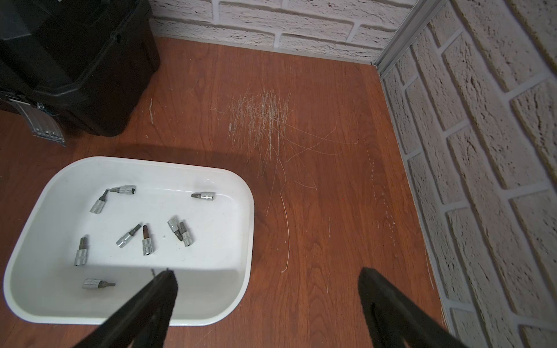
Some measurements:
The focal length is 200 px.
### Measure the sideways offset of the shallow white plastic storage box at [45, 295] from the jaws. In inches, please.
9.7 inches to the left.

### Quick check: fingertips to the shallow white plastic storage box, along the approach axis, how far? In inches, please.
2.7 inches.

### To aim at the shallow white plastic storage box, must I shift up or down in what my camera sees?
Down.

